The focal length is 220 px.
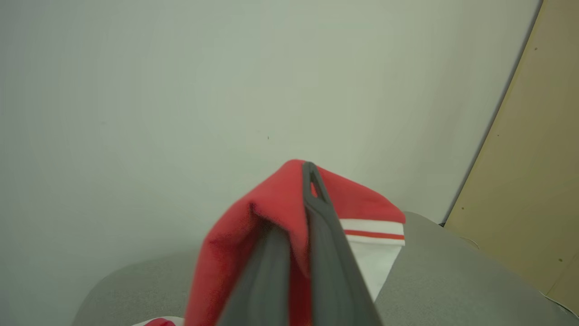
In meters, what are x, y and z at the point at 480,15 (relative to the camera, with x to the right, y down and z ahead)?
(0.589, -0.457, 0.658)

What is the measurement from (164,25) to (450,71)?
0.837 m

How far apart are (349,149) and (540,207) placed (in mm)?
793

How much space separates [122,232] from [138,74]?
0.366 meters

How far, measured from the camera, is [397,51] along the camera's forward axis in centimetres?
60.0

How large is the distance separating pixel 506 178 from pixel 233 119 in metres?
1.066

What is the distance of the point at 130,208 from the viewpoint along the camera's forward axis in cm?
49.9

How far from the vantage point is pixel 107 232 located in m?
0.502

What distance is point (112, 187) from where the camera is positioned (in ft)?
1.510

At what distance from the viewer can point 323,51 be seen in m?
0.511

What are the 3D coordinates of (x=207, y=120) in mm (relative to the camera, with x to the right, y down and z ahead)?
(-175, -90, 478)

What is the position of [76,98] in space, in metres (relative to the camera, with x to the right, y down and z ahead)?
(-0.360, -0.109, 0.364)

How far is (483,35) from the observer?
2.339 feet

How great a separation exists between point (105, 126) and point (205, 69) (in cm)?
21.1

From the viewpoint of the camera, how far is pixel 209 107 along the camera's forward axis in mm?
465

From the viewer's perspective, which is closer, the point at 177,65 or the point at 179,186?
the point at 177,65

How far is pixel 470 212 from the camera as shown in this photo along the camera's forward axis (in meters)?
1.017

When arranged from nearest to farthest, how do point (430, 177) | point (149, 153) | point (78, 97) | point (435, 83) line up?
1. point (78, 97)
2. point (149, 153)
3. point (435, 83)
4. point (430, 177)

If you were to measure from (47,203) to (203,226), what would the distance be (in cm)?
32.1

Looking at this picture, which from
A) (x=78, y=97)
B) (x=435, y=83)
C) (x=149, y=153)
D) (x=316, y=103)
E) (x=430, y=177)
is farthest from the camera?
(x=430, y=177)

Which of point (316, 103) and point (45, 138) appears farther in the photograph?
point (316, 103)

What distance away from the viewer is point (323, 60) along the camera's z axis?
522 mm

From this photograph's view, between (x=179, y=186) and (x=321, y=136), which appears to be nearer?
(x=179, y=186)
